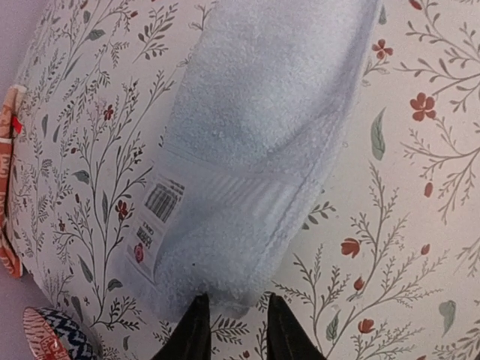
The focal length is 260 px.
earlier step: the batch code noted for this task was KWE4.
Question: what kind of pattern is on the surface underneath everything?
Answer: red flowers and leafy sprigs

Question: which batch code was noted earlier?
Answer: the batch code noted earlier was KWE4.

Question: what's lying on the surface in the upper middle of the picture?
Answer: it's a pale, fuzzy-looking cloth, like a towel.

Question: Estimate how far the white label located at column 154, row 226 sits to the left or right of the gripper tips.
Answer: 0.06 meters to the left

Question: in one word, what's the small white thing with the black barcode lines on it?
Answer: label

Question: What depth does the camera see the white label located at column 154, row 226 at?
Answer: 0.18 meters

